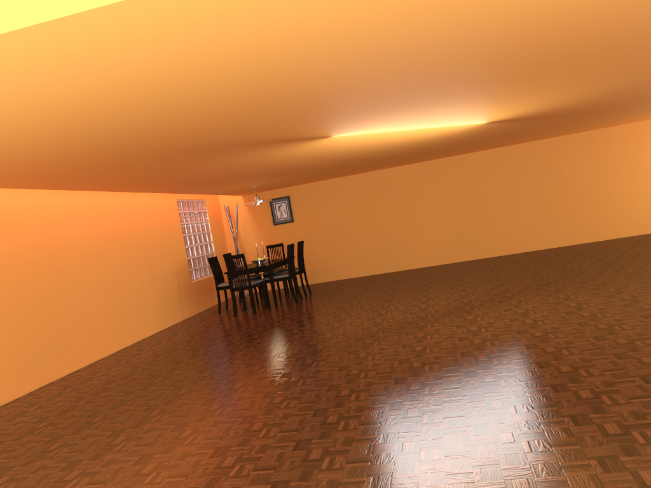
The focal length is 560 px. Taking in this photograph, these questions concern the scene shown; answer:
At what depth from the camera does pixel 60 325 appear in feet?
17.8

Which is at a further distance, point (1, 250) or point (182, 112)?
point (1, 250)

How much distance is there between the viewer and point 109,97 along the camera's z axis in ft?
7.93

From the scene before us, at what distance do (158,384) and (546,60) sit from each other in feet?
11.6

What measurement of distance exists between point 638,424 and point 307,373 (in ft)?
7.17

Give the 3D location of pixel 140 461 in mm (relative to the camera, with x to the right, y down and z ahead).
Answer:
(-933, 1096, 2838)

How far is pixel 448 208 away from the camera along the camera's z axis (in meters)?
9.19

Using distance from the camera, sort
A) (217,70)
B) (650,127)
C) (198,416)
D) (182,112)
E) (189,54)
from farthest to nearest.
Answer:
(650,127) → (198,416) → (182,112) → (217,70) → (189,54)

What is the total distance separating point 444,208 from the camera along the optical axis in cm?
920

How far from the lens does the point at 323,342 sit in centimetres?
487

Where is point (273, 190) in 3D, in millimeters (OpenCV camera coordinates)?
(-906, -928, 9734)

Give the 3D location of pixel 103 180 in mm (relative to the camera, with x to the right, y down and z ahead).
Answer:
(-1953, -556, 4955)

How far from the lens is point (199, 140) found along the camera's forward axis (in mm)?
3811

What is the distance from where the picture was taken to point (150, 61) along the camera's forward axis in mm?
2052

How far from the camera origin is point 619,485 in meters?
1.88

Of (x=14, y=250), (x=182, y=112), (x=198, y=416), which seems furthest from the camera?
(x=14, y=250)

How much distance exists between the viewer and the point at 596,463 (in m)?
2.05

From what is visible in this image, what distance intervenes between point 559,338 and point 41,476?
3173 millimetres

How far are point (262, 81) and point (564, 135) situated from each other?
7341mm

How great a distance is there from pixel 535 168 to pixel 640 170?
152 cm

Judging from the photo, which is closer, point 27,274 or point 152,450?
point 152,450

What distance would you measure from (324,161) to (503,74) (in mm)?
3297

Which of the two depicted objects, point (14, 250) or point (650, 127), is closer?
point (14, 250)
